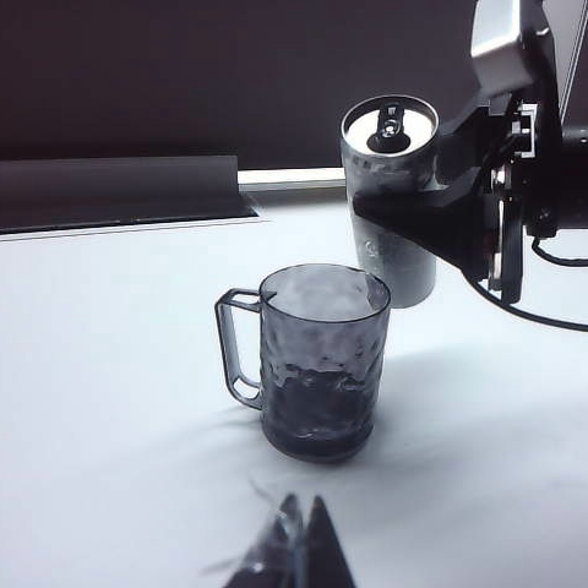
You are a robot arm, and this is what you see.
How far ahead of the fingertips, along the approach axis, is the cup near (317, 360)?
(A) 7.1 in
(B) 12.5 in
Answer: A
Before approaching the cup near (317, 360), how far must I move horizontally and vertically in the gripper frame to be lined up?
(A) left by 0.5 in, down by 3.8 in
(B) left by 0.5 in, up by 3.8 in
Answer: A
